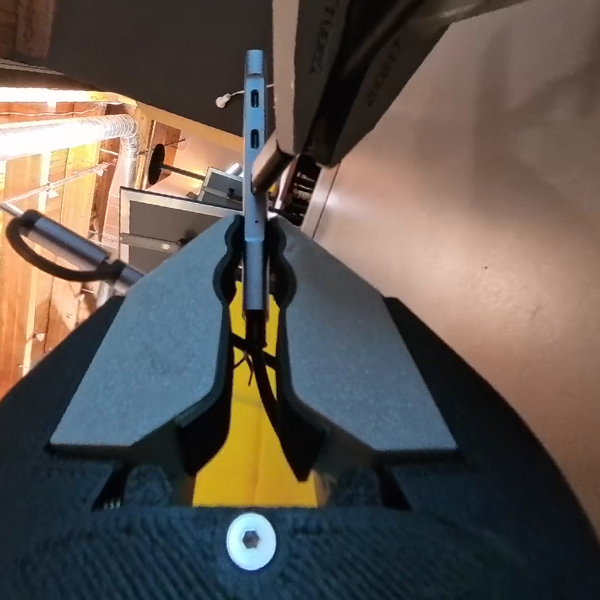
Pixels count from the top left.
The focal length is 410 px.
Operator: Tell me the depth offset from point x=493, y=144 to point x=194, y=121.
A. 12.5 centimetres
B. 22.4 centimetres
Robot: B. 22.4 centimetres
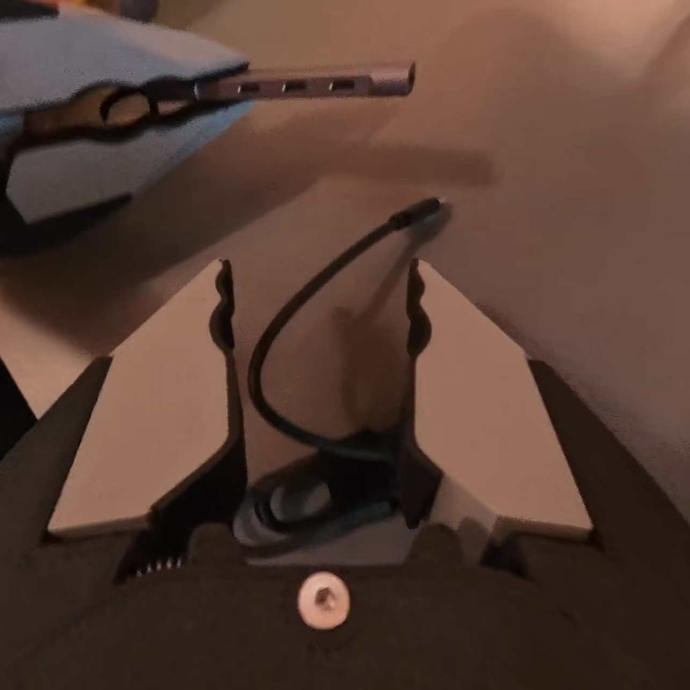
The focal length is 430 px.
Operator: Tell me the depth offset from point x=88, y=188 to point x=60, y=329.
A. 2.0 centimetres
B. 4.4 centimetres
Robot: B. 4.4 centimetres
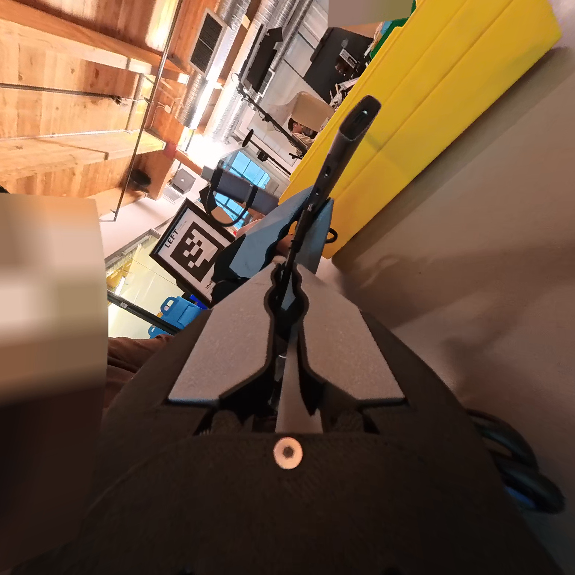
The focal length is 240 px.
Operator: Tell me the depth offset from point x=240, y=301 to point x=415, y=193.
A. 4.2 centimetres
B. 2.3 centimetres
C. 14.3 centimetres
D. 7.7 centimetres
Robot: C. 14.3 centimetres
